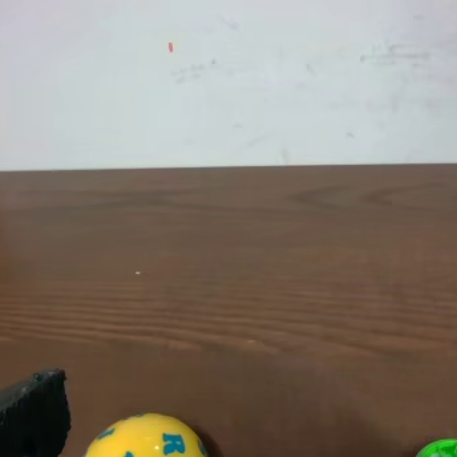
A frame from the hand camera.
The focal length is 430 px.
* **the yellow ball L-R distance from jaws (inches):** left 2.1
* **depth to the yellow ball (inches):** 7.8
